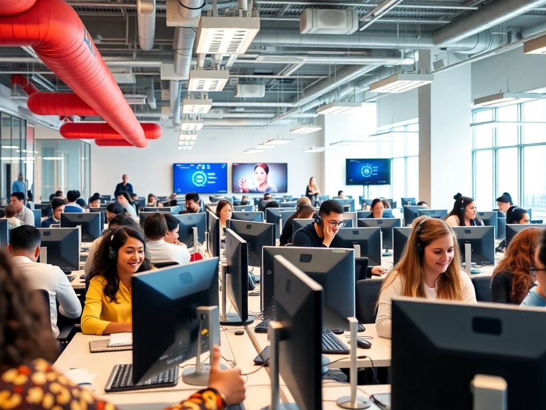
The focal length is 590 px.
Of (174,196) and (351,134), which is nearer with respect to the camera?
(174,196)

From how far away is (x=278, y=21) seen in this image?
9.29m

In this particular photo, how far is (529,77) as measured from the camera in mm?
11598

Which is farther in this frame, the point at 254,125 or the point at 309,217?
the point at 254,125

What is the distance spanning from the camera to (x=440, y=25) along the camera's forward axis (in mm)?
9405

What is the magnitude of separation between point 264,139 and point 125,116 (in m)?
11.5

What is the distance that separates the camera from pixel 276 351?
79.0 inches

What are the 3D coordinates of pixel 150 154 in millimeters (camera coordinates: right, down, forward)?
(-4477, -1836, 21491)

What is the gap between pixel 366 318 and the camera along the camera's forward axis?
370cm

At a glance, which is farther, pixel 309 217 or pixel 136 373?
pixel 309 217

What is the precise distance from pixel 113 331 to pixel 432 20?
7.39 m

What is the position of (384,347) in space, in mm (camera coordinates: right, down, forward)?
(569, 727, 3027)

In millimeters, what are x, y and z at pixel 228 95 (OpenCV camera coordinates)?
(-1316, -3222, 17446)

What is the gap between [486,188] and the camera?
47.9 feet

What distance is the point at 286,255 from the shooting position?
303 cm

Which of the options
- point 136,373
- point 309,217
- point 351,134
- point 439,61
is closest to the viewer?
point 136,373

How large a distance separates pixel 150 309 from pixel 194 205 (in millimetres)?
7037

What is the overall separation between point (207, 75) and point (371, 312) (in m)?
3.93

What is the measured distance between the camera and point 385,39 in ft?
30.0

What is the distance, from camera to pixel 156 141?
21586 millimetres

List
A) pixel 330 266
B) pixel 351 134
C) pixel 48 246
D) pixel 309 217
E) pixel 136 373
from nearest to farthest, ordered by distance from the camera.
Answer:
pixel 136 373, pixel 330 266, pixel 48 246, pixel 309 217, pixel 351 134

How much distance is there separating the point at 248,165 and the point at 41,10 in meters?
17.1

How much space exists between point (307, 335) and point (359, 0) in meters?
7.38
